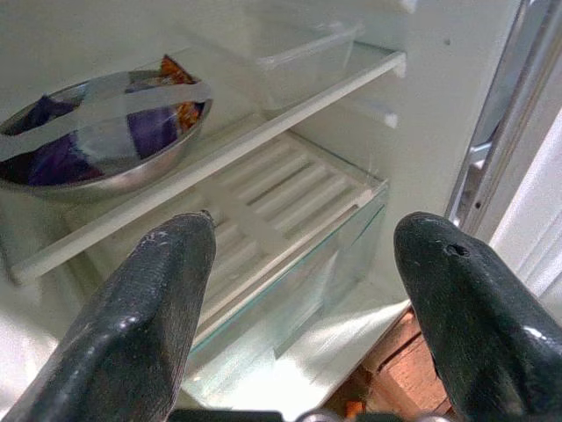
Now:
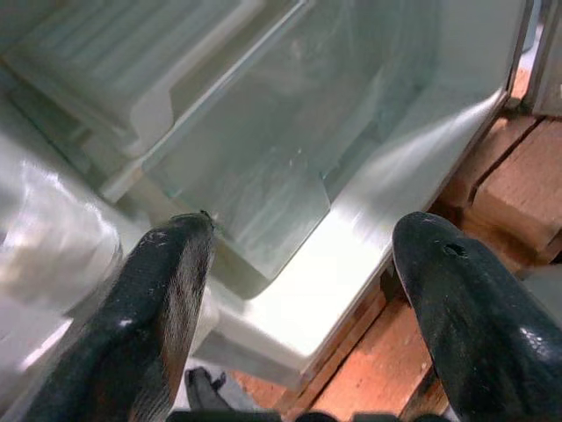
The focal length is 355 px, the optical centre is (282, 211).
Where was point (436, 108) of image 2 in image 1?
[366, 301]
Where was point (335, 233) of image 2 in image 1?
[275, 385]
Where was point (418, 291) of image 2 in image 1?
on the gripper
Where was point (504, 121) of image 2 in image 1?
[410, 316]
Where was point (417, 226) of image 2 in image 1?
on the gripper
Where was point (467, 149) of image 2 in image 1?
[380, 338]
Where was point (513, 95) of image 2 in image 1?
hidden
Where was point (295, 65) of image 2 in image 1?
[277, 288]
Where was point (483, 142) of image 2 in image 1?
[393, 330]
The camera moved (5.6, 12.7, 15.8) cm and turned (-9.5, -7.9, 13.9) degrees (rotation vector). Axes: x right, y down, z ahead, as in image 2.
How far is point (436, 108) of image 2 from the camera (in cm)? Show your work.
Match in image 1: (366, 301)
Lens distortion: small
Corrected for the turn = (366, 301) rotated by (9.5, 7.9, -13.9) degrees = (430, 214)
Shift in y = 214 − 108 = 106 px
Pixels from centre = 214 − 211 = 3 px
Depth = (focal length × move down − pixels from centre × move ahead) / shift = (355 × 12.7 − 3 × 15.8) / 106 = (4508.5 − 47.4) / 106 = 4461.1 / 106 = 42.1 cm
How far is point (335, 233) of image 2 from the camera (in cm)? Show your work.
Match in image 1: (275, 385)
Lens distortion: small
Corrected for the turn = (275, 385) rotated by (9.5, 7.9, -13.9) degrees = (356, 310)
Shift in y = 310 − 233 = 77 px
Pixels from centre = 310 − 211 = 99 px
Depth = (focal length × move down − pixels from centre × move ahead) / shift = (355 × 12.7 − 99 × 15.8) / 77 = (4508.5 − 1564.2) / 77 = 2944.3 / 77 = 38.2 cm
